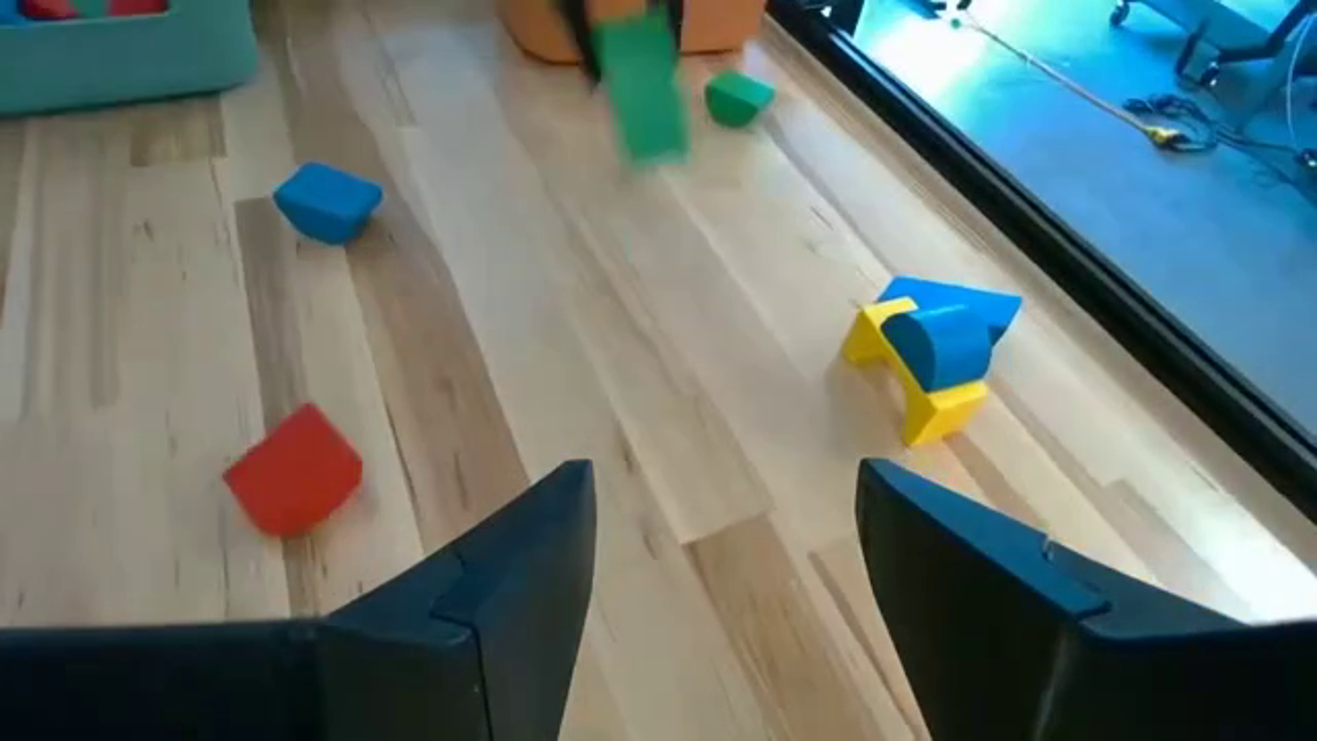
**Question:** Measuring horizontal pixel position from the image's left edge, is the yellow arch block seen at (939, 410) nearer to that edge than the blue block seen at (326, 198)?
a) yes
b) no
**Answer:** b) no

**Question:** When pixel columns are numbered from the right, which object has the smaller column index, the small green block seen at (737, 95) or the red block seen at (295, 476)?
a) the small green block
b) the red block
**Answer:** a) the small green block

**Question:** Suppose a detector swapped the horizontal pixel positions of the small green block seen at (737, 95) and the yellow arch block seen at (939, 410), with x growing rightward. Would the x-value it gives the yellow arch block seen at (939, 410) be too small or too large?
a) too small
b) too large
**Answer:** a) too small

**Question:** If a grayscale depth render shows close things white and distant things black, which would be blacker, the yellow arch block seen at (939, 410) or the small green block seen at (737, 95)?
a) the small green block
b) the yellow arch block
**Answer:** a) the small green block

